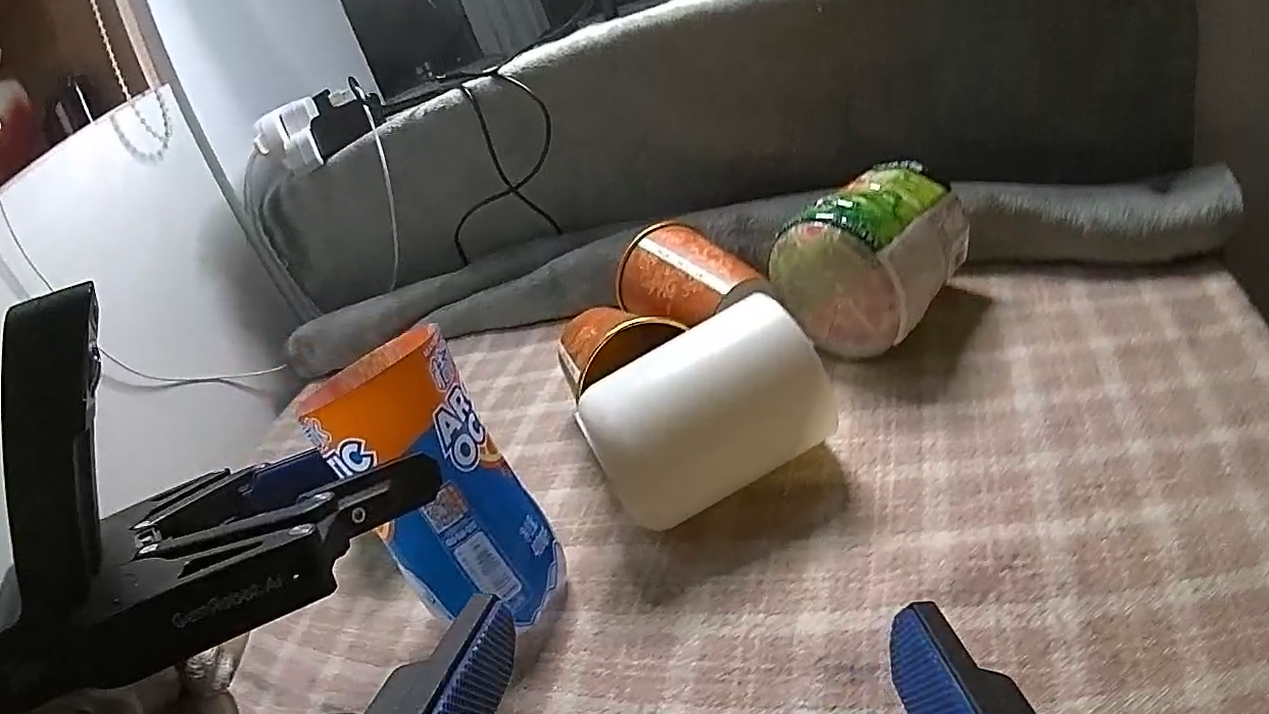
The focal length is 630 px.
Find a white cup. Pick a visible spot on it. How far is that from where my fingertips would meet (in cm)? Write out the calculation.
Where the fingertips would meet: at (703, 617), depth ≈ 12.9 cm
White cup: at (690, 423), depth ≈ 24.1 cm
Ahead = object depth - fingertip depth = 24.1 - 12.9 = 11.2 cm
Right of the fingertips ≈ -0.4 cm
Down from the fingertips ≈ -4.4 cm
Total distance = √(ahead² + right² + down²) = √(11.2² + (-0.4)² + (-4.4)²) = 12.0 cm
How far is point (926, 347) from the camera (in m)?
0.318
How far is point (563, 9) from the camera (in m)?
1.008
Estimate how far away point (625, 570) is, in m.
0.269
